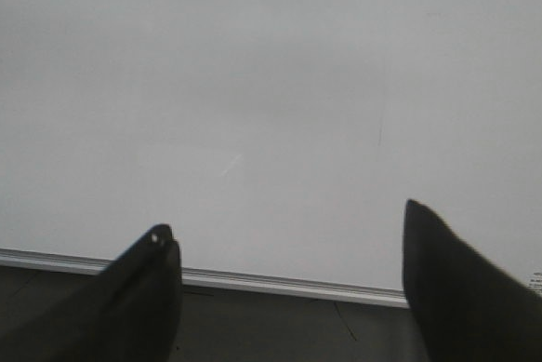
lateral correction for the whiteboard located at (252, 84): left
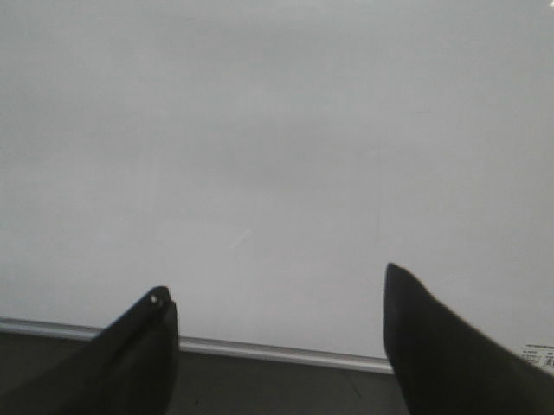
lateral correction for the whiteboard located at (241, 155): left
